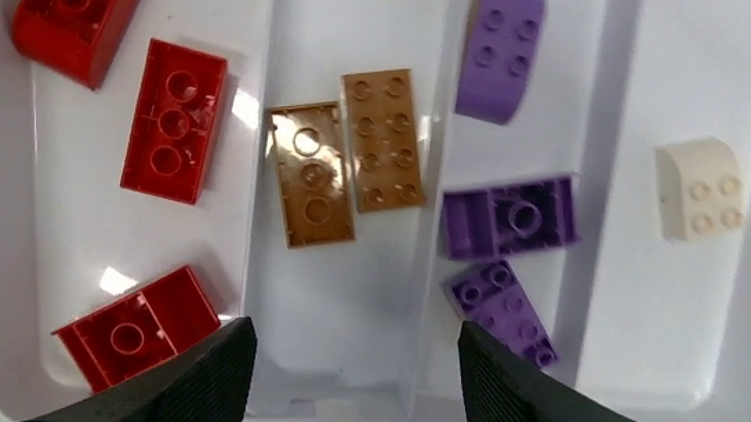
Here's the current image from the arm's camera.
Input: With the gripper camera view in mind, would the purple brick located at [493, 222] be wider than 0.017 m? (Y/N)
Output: Y
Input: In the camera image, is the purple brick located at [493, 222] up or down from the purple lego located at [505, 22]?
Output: Down
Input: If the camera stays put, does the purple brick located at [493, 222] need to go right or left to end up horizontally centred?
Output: Left
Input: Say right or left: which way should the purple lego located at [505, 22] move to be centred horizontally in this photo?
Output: Left
